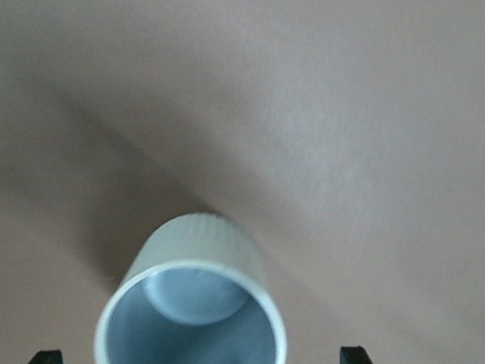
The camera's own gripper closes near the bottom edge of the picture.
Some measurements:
How far does the arm still need to advance before the fingertips are even with the white cup at 189,339, in cm? A rough figure will do.

11

To center the gripper on the white cup at 189,339, go left or right?

left

